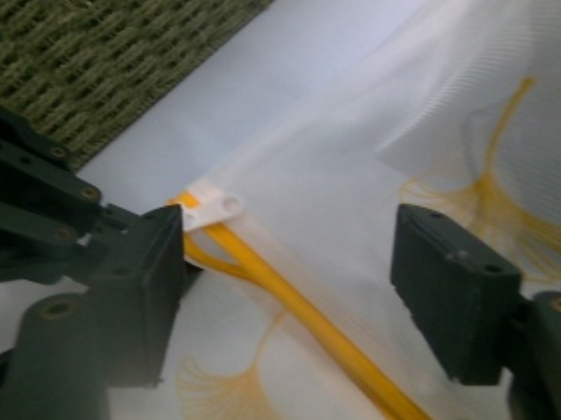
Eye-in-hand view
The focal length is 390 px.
| camera depth of the spot at [116, 44] | 22.1 cm. |
| the spot at [40, 312] to the yellow zipper at [307, 312] straight line | 10.3 cm. |
| the yellow zipper at [307, 312] range from camera | 15.1 cm. |
| est. distance the spot at [116, 44] to the spot at [426, 404] | 23.2 cm. |
| distance the spot at [123, 190] to the spot at [464, 258] | 19.6 cm. |
| Distance (the spot at [320, 336], the spot at [197, 143]) | 13.2 cm. |
| the spot at [123, 190] vs the spot at [464, 258] nearer | The spot at [464, 258]. |
| viewer distance to the spot at [426, 404] | 13.0 cm. |
